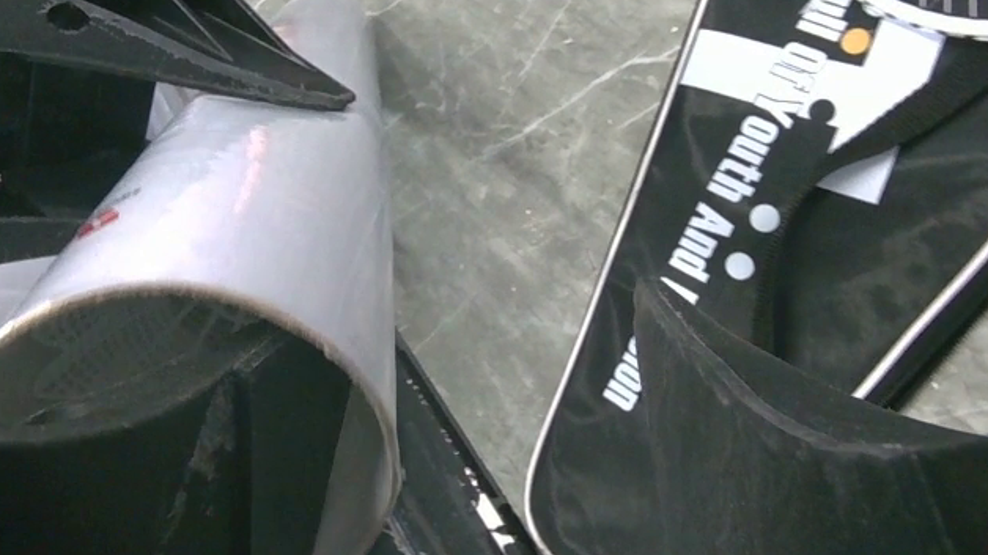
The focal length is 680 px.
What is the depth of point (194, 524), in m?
0.07
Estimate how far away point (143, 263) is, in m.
0.11
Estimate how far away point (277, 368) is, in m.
0.10
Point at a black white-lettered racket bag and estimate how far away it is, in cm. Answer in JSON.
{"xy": [858, 186], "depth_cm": 28.5}
